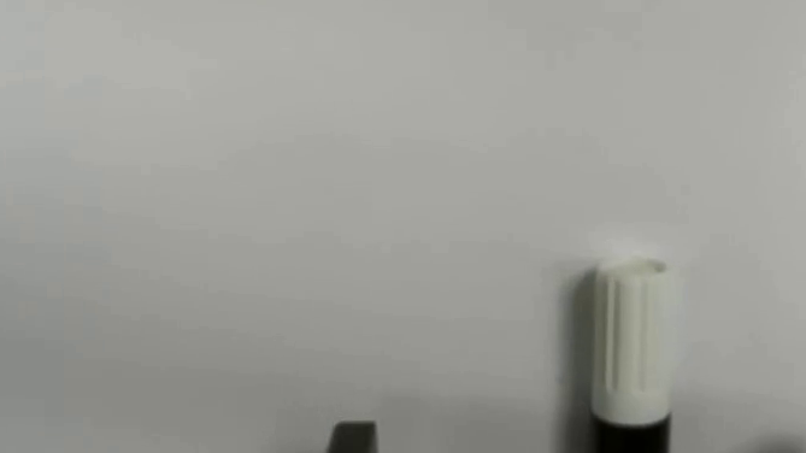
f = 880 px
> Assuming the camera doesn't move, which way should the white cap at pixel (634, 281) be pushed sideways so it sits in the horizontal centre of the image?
left
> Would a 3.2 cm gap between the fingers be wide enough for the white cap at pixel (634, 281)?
yep
